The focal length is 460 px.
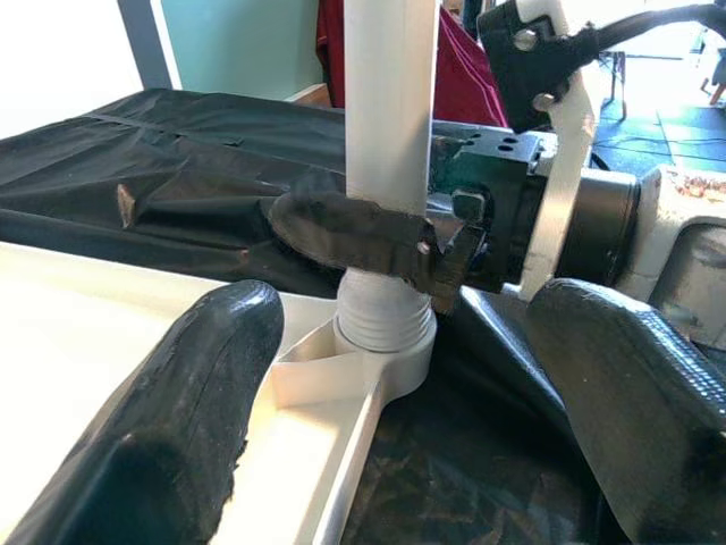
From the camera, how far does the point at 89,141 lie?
485 millimetres

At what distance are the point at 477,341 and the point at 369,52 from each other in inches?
5.60

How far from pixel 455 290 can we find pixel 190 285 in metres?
0.15

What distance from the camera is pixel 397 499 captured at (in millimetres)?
184

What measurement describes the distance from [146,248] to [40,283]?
0.06 meters

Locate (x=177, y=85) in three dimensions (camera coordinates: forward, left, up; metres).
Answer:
(0.785, 0.326, 0.314)

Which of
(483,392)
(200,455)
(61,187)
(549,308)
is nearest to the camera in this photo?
(200,455)

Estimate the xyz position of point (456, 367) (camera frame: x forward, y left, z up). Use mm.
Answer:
(232, -44, -49)

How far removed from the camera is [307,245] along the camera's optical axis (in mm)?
170

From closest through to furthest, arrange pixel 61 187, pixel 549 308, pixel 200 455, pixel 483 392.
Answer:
pixel 200 455 < pixel 549 308 < pixel 483 392 < pixel 61 187

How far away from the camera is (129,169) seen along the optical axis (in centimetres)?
42.5

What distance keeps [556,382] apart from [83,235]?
1.079 ft

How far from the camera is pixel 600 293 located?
0.265 feet

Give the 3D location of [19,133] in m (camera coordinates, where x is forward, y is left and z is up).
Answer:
(0.509, 0.386, 0.151)

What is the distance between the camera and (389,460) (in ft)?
0.65

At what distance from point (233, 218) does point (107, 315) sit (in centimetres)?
11.0

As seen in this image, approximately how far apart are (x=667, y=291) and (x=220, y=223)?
0.27 metres

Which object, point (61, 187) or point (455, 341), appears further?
point (61, 187)

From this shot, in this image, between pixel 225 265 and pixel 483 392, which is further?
pixel 225 265

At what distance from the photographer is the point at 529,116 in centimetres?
13.8

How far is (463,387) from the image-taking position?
224mm

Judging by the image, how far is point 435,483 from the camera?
189mm
